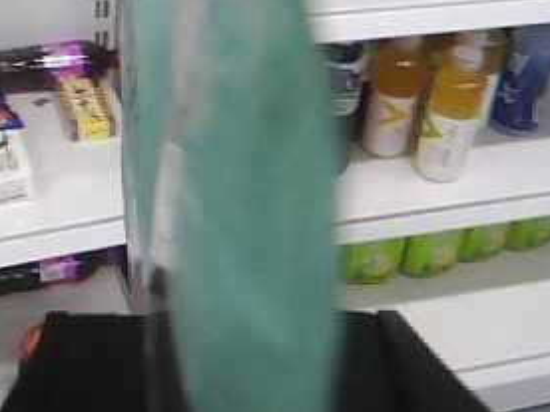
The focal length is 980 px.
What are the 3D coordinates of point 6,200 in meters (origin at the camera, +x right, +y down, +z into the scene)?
(-0.298, -0.006, 1.083)

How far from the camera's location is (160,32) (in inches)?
4.29

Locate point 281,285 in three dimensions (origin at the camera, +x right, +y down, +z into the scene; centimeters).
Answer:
(0.1, 0.6, 7.5)

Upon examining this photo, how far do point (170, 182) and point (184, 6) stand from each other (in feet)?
0.060

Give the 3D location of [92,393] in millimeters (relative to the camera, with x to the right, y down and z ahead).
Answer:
(-19, 20, 106)

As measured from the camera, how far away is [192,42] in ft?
0.277

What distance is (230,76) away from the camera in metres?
0.076

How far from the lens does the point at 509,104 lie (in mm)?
1381

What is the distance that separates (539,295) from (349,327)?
1.473 m

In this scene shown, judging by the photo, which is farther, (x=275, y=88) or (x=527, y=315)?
(x=527, y=315)

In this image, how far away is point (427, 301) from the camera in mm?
1488

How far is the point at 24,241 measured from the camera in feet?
3.411

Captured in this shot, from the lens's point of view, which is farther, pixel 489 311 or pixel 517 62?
pixel 489 311

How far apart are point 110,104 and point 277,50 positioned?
46.10 inches

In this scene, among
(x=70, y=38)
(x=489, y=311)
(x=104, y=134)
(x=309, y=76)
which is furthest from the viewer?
(x=489, y=311)

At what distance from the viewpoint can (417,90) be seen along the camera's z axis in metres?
1.264

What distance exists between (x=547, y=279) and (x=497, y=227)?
112 millimetres

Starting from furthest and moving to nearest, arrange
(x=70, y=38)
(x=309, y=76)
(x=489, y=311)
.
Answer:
(x=489, y=311)
(x=70, y=38)
(x=309, y=76)

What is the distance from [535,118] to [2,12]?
74.5cm

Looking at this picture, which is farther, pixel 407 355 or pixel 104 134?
pixel 104 134

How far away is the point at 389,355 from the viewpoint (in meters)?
0.109

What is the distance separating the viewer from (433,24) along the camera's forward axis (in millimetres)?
1046

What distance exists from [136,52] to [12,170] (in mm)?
992
